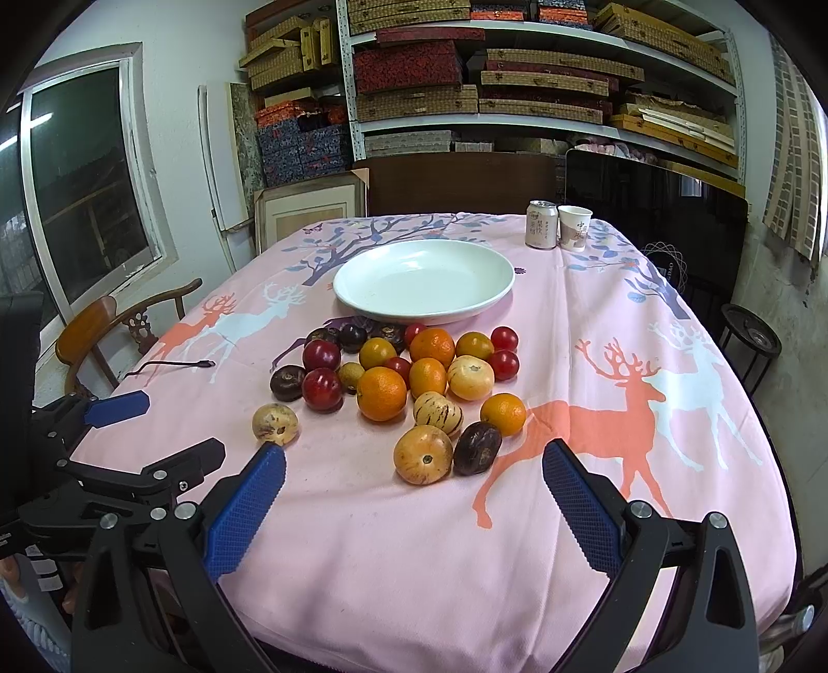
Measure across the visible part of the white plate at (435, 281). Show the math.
Actual size ~ 25.1 cm
Opposite edges: (334, 281), (513, 281)
Size in the image = 513 - 334 = 179 px
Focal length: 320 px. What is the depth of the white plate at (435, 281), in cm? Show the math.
Depth = focal length * actual size / size in the image = 320 * 25.1 / 179 = 44.9 cm
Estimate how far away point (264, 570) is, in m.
0.165
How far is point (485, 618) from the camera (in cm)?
13.8
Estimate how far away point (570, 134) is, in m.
1.054
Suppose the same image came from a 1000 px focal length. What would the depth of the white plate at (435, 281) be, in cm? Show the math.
Depth = focal length * actual size / size in the image = 1000 * 25.1 / 179 = 140.2 cm
